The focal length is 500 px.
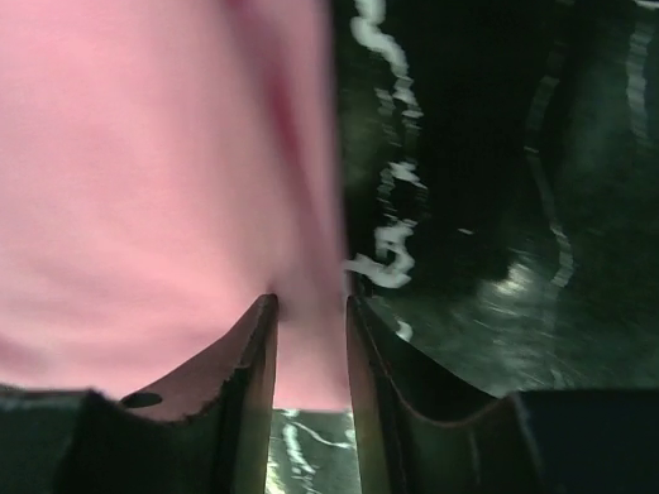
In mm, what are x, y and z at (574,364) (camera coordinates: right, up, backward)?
(73, -35, -148)

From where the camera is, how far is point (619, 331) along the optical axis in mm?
140

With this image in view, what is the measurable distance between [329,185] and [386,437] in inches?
3.37

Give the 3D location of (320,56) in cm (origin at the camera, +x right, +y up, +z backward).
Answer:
(-0.2, 4.9, -12.8)

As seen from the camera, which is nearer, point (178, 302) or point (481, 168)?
point (481, 168)

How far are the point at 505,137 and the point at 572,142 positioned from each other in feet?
0.05

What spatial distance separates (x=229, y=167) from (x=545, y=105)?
0.09 m

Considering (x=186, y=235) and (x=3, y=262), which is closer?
(x=186, y=235)

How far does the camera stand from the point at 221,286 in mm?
168

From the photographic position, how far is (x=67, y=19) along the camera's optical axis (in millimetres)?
136

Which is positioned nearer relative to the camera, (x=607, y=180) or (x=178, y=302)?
(x=607, y=180)

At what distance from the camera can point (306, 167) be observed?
142 millimetres

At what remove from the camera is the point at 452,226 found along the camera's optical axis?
140 mm

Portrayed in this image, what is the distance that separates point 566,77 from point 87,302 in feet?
0.57

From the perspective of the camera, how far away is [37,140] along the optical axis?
157 millimetres

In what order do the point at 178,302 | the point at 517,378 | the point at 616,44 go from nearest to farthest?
the point at 616,44 < the point at 517,378 < the point at 178,302

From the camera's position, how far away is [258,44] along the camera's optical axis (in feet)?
0.42

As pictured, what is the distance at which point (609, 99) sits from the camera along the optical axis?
0.12 metres

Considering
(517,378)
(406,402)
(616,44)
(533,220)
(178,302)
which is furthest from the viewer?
(178,302)

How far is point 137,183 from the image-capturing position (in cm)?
15.8

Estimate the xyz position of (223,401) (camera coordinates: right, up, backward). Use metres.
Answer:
(-0.016, -0.023, -0.074)

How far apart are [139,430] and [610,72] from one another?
0.12 meters

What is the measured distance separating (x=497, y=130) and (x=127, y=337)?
0.499 ft
